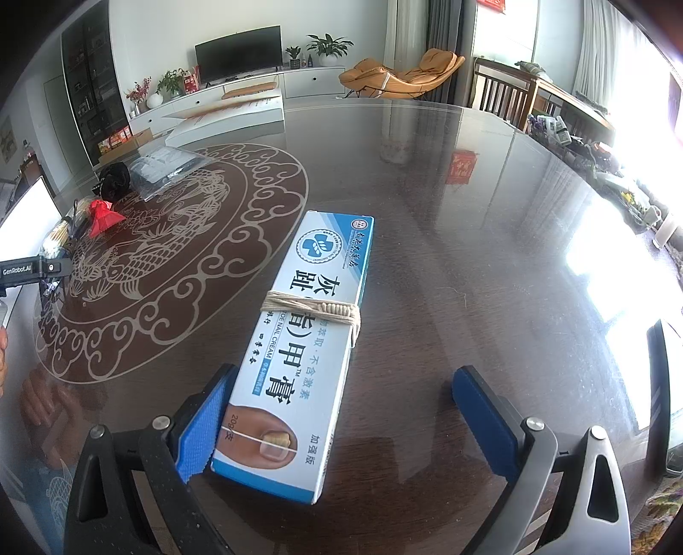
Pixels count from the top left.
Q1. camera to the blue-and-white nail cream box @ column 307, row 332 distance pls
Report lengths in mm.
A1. 94

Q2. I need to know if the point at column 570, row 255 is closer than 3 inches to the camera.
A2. No.

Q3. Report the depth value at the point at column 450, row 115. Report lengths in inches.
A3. 15.0

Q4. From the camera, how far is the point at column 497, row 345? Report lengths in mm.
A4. 117

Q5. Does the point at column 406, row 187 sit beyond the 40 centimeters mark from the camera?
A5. No.

